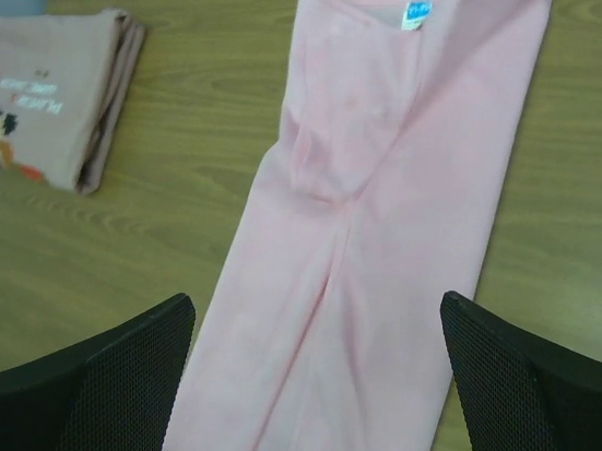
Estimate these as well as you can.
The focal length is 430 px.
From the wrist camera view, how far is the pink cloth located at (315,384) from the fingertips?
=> About 23 cm from the pink cloth located at (315,384).
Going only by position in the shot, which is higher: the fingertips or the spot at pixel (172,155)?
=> In the shot, the spot at pixel (172,155) appears higher than the fingertips.
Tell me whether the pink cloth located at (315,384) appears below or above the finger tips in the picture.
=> In the picture, the pink cloth located at (315,384) is below the finger tips.
